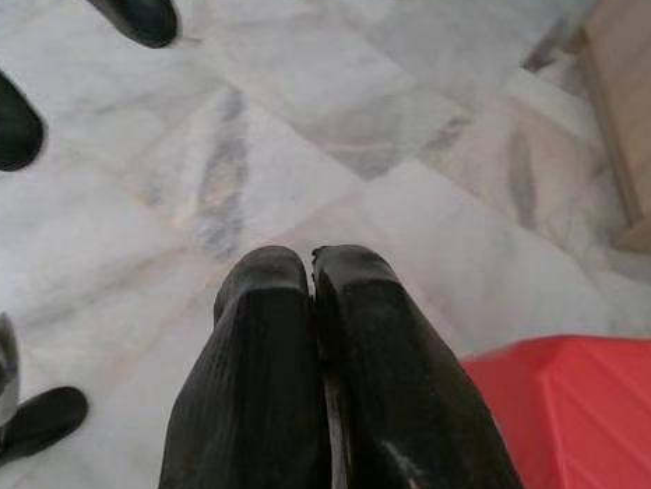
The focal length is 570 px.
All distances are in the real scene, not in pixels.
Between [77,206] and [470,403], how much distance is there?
97.5cm

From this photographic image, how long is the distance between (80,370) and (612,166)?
3.685 ft

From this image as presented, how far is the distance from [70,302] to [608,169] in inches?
44.01

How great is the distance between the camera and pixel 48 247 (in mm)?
881

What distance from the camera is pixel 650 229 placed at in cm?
109.3

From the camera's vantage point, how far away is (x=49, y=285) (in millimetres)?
855

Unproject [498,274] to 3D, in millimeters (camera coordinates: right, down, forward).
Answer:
(317, 56, 1060)

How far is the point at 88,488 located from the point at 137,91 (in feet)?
2.331

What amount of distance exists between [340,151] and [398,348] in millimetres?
1061

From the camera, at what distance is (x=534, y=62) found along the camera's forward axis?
1.363 meters

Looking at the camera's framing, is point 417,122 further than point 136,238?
Yes

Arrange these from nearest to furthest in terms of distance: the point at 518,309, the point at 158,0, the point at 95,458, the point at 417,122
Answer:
the point at 158,0 → the point at 95,458 → the point at 518,309 → the point at 417,122

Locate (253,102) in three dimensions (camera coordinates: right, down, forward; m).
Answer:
(-0.146, -0.283, 1.118)

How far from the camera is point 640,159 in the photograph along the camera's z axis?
3.659 ft

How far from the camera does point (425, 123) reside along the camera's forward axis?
1193 mm

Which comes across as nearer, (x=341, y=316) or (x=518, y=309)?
(x=341, y=316)

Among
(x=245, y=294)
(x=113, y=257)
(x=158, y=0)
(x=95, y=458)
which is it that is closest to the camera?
(x=245, y=294)

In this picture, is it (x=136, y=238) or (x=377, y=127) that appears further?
(x=377, y=127)

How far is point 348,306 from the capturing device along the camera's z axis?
0.235 ft

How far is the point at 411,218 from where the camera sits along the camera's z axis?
1074mm

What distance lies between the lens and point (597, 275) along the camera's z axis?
1.114 metres

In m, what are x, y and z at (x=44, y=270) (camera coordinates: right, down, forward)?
(-0.446, 0.041, 0.863)

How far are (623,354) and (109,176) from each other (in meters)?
0.821
